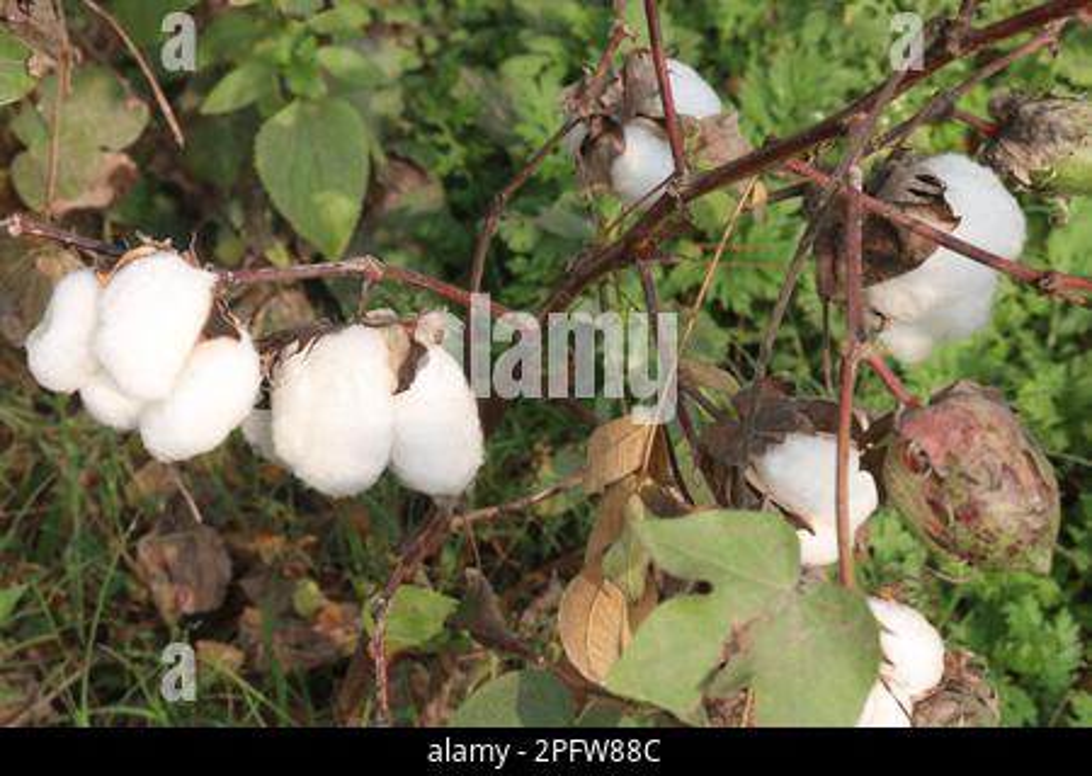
Measured end to end, the thin twig @ (850,364) is approximately 9.4 centimeters.
The cluster of cotton bolls @ (372,413) has a width of 5.7 centimeters.
Seen from the camera, the cluster of cotton bolls @ (372,413) lies at a depth of 60.3 centimeters.
